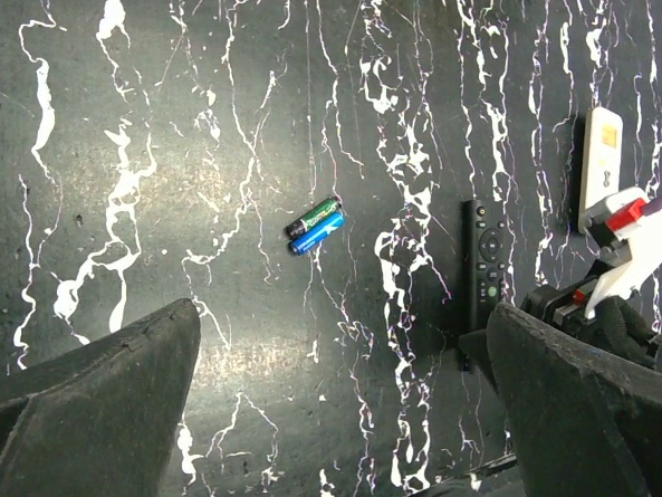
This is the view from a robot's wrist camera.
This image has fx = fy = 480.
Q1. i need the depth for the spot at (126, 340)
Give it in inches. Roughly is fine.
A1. 4 in

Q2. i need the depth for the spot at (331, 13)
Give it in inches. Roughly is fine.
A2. 14 in

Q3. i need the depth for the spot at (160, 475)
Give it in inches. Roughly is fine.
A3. 5 in

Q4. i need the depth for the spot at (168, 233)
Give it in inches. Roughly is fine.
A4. 12 in

